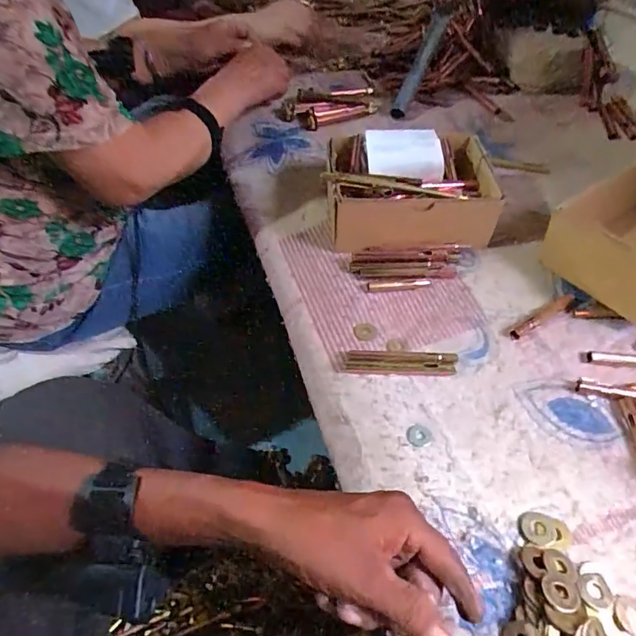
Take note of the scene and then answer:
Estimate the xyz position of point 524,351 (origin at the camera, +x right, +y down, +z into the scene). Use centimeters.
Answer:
(20.4, 3.3, 47.2)

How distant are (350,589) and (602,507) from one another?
23.4cm

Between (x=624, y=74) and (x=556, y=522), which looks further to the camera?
(x=624, y=74)

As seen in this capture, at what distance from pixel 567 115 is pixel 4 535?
0.873 m

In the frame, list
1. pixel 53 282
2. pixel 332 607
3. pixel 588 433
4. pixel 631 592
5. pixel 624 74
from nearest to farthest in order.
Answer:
pixel 332 607 < pixel 631 592 < pixel 588 433 < pixel 53 282 < pixel 624 74

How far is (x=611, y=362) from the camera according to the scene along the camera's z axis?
0.458 m

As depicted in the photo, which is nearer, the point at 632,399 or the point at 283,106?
the point at 632,399

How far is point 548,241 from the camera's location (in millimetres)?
549

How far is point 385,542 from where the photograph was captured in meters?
0.286

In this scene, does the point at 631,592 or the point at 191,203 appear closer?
the point at 631,592

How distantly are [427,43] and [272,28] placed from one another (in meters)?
0.255

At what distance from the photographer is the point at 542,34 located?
773mm

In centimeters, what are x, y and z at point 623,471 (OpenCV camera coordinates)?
(25.4, 12.7, 39.7)

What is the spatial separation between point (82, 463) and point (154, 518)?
63mm

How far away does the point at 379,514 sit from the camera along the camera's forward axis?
11.37 inches

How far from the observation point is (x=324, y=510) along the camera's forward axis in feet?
0.940

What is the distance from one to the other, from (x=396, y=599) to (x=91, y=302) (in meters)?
0.533

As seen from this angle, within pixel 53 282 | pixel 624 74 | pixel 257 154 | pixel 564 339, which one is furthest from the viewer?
pixel 624 74

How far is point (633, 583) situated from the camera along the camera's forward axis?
347 millimetres

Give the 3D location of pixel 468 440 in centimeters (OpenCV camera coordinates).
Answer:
(13.0, 10.6, 41.3)

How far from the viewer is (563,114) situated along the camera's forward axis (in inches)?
29.79

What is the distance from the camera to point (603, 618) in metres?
0.329

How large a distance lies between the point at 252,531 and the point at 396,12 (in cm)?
100.2
